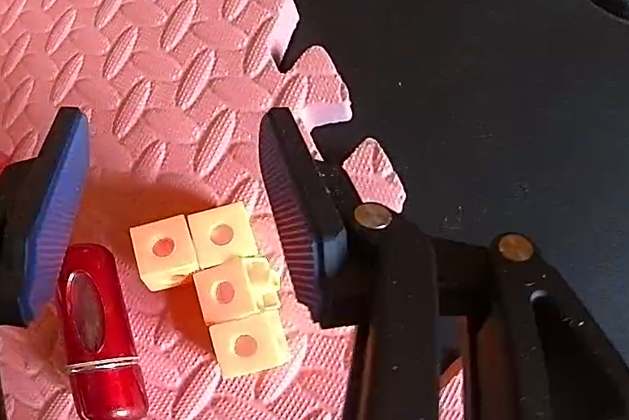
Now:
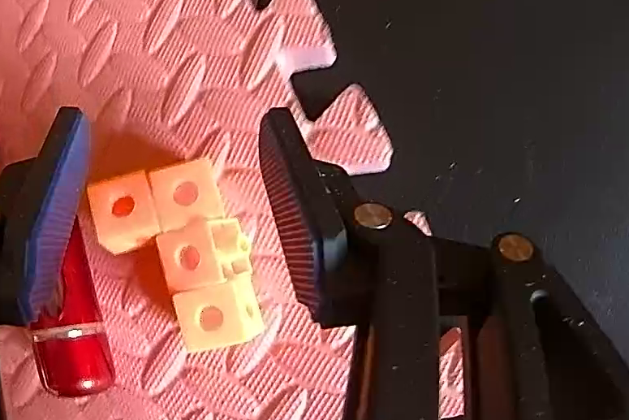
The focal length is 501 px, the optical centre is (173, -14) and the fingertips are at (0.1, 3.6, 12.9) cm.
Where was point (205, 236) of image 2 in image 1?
[240, 272]
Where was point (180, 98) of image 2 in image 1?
[212, 150]
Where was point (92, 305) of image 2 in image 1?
[128, 340]
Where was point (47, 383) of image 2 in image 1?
[80, 413]
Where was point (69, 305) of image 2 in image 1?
[107, 340]
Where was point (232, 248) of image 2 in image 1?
[264, 283]
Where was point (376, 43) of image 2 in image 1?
[390, 101]
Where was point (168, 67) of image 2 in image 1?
[200, 122]
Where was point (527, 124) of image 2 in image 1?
[528, 168]
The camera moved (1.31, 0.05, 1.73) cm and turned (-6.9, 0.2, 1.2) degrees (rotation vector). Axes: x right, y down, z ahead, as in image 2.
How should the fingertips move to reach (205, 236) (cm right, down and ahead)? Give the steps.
Match in image 1: (240, 272)
Lens distortion: too large to triangulate
Estimated depth ≈ 13.4 cm
Right of the camera ≈ 0.9 cm
Down from the camera ≈ 7.3 cm
Offset = (right, down, depth) - fingertips = (0.9, 7.3, 13.4) - (0.1, 3.6, 12.9) = (0.8, 3.7, 0.5) cm
Between the fingers? no
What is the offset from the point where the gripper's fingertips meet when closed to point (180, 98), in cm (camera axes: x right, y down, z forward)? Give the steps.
Match in image 1: (212, 150)
Lens distortion: small
Without the rotation = (212, 150) rotated by (6.9, -0.2, -1.2) degrees = (212, 85)
Disparity in x = 212 - 180 = 32 px
Pixels from centre = 212 - 173 = 39 px
Depth = (focal length · move right - pixels from centre · move ahead) / disparity = (501 · 1.31 - 39 · 1.73) / 32 = (656.31 - 67.47) / 32 = 588.84 / 32 = 18.4 cm
Right of the camera = (x - centre x) · depth / focal length = (180 - 173) · 18.4 / 501 = 0.3 cm
Down from the camera = (y - centre y) · depth / focal length = (98 - (-14)) · 18.4 / 501 = 4.1 cm
Offset = (right, down, depth) - fingertips = (0.3, 4.1, 18.4) - (0.1, 3.6, 12.9) = (0.2, 0.5, 5.5) cm
Between the fingers? no
